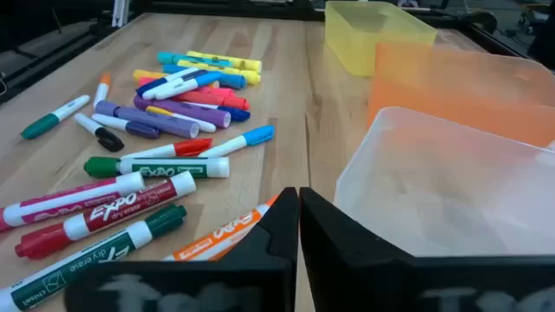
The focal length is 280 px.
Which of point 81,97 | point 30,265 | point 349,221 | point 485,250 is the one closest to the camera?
point 349,221

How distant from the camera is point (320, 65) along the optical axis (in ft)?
1.49

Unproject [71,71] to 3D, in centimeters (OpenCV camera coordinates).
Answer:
(-29.6, -12.2, 40.5)

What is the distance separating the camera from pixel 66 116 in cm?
31.4

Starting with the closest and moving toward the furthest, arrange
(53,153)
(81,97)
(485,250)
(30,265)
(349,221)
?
1. (349,221)
2. (30,265)
3. (485,250)
4. (53,153)
5. (81,97)

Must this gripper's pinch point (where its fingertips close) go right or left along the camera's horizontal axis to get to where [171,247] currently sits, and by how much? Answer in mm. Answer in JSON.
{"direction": "left", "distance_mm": 86}

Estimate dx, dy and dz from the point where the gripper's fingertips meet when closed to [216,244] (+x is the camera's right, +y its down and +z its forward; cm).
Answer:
(-5.1, 4.1, 8.0)

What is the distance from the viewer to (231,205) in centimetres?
23.4

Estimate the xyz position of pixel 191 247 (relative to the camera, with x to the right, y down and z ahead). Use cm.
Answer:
(-5.6, 6.0, 18.5)

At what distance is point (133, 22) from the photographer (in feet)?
1.95

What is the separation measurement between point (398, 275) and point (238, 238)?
0.17 m

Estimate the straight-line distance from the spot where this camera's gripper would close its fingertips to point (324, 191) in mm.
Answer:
145

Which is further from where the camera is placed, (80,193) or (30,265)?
(80,193)

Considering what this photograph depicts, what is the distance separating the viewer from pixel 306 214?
0.09 meters

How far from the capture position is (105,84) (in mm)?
362

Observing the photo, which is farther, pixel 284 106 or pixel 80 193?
pixel 284 106

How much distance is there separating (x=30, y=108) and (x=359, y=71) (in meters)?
0.43

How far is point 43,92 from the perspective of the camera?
0.36m

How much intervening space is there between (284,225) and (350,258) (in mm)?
20

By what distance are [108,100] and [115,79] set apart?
6.2cm

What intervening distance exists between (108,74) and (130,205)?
0.851ft

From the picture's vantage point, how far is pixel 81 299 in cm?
3.6

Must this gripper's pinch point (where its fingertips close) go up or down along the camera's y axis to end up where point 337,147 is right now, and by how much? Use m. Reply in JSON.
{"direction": "up", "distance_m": 0.027}

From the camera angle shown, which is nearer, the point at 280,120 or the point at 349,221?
the point at 349,221

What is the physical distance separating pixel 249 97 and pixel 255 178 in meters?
0.15

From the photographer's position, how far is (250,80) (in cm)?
38.9

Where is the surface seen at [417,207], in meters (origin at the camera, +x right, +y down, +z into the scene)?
(0.121, 0.044, 0.240)
